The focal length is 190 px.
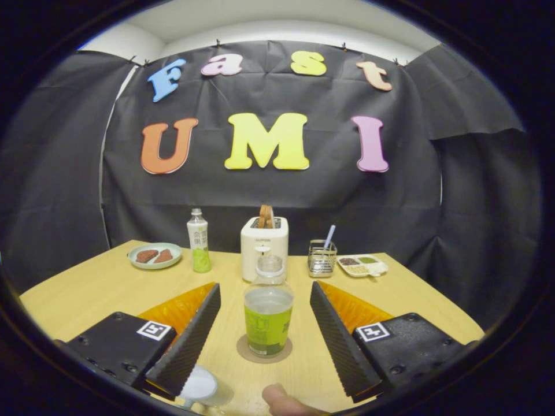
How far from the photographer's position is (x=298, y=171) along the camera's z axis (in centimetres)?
72.1

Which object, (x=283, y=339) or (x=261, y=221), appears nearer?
(x=283, y=339)

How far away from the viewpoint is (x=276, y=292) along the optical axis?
0.617ft

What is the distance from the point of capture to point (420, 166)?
668 mm

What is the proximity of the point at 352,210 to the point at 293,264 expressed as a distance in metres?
0.349

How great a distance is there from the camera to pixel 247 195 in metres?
0.727

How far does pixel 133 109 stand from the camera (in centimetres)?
67.2

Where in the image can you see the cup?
[200,386]

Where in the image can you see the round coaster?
[244,351]

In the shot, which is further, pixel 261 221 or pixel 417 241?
pixel 417 241

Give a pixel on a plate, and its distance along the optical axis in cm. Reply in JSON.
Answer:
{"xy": [155, 255], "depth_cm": 54.2}

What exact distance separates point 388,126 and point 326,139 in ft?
1.112

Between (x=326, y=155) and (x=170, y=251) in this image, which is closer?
(x=170, y=251)

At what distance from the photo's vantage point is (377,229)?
0.726 meters

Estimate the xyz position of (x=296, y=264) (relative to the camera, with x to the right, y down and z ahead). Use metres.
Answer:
(0.067, 0.226, 0.619)

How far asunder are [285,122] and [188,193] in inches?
21.16

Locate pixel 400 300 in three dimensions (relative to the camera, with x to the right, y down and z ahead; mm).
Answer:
(326, 272, 340)

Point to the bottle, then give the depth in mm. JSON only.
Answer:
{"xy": [268, 315], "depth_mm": 180}

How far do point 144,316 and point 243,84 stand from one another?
991mm

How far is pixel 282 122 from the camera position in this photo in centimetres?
71.3

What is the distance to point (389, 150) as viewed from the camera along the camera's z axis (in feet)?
2.251

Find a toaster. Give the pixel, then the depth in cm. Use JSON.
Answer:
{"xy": [264, 245], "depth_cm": 45.7}
